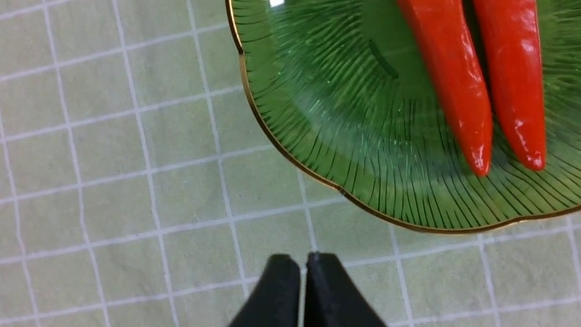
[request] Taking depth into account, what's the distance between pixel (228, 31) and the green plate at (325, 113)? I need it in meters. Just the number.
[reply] 0.080
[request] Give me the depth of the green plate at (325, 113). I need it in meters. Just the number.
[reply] 0.323
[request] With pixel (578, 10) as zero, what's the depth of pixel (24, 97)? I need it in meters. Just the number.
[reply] 0.060
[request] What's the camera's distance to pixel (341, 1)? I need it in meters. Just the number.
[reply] 0.327
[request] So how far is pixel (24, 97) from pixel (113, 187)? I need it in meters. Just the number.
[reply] 0.085
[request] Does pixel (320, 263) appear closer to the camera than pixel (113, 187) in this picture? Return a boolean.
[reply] true
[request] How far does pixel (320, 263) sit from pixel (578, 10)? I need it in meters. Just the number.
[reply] 0.269
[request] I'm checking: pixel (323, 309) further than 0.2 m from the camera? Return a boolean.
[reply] false
